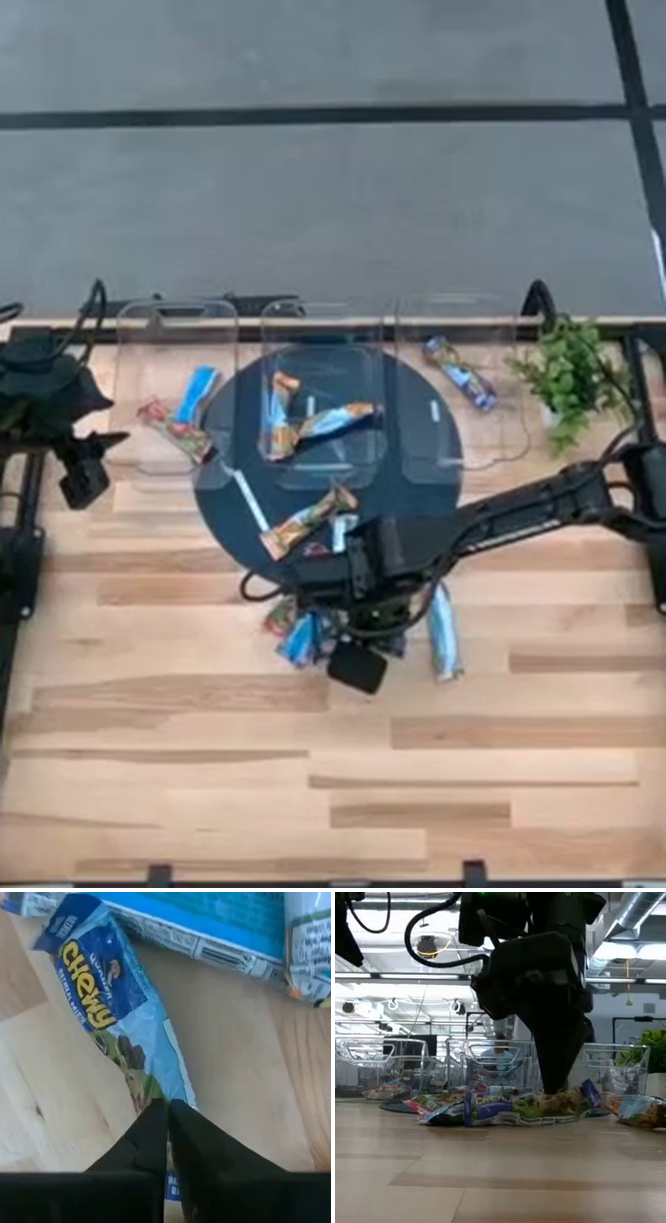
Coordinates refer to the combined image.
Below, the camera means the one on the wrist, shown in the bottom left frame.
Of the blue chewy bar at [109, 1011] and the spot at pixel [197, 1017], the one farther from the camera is the spot at pixel [197, 1017].
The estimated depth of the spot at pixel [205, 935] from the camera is 9.7 cm.
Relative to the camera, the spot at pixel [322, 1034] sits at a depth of 12.5 cm.
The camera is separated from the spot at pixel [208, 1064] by 13.4 cm.
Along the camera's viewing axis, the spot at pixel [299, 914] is 8.3 cm out.
